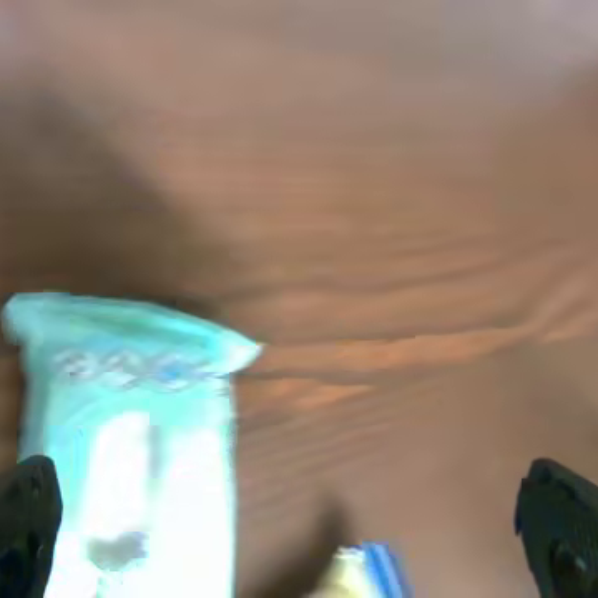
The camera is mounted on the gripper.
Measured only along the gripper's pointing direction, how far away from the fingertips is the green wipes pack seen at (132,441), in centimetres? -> 5.1 centimetres or so.
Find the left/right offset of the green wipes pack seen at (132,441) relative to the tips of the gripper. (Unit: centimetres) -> Approximately 4.4 centimetres to the left.
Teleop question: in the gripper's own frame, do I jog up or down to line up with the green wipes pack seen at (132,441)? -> It's down in the gripper's frame.
